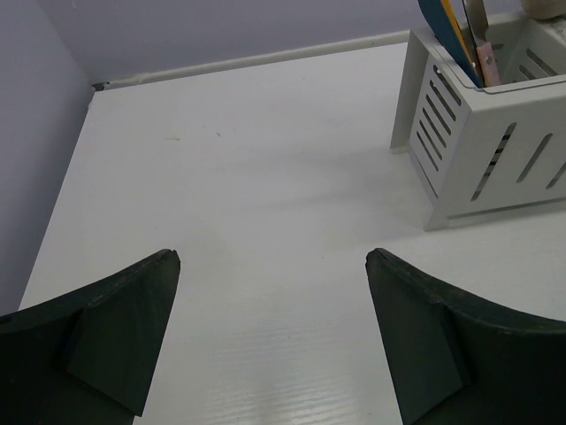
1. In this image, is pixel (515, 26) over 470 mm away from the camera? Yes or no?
no
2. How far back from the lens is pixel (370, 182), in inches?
13.6 in
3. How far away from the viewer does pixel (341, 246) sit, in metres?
0.306 m
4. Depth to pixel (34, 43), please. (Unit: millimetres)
427 mm
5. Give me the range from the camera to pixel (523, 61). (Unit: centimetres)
26.8 cm
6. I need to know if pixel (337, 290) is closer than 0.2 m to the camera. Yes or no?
no
